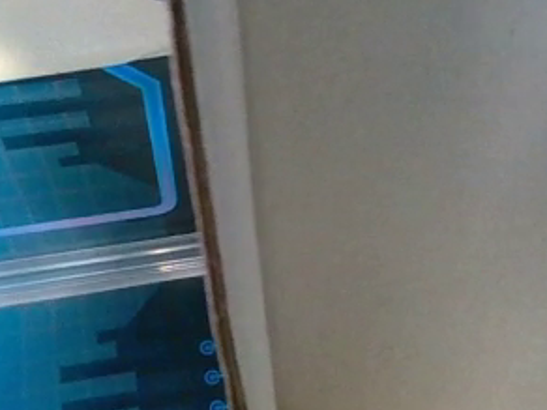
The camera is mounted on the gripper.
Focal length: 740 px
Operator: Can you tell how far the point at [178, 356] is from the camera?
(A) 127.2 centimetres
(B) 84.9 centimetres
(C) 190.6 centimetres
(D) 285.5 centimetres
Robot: B
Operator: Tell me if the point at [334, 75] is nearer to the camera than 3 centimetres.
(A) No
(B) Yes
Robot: A
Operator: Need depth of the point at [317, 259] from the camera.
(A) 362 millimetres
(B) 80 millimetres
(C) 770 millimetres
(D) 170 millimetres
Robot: B
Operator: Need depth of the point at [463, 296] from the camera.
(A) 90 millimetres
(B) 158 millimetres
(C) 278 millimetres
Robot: A
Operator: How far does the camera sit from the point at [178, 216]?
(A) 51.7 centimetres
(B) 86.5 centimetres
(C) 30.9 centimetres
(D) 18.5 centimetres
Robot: B
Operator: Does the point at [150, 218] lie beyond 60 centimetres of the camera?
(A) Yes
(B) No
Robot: A
